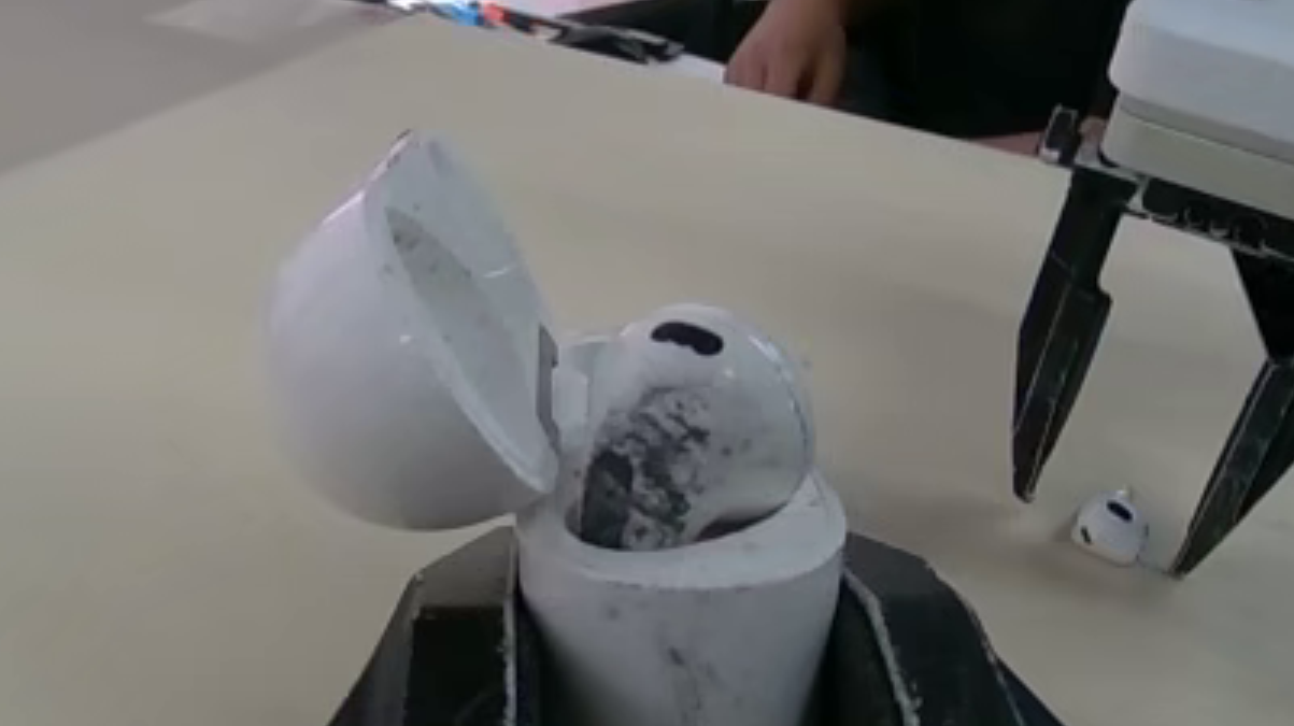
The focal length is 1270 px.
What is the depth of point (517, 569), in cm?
8.2
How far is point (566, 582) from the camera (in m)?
0.07
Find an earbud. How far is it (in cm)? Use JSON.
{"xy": [701, 424], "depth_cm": 7.5}
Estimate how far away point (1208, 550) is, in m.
0.27
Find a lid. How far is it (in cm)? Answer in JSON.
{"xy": [408, 314], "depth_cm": 6.6}
